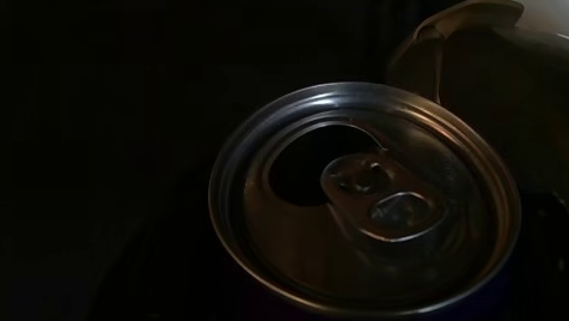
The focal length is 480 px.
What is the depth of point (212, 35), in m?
0.539
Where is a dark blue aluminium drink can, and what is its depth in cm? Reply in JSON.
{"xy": [363, 209], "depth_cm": 7.7}
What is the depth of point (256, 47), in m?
0.540
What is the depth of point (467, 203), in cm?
8.0
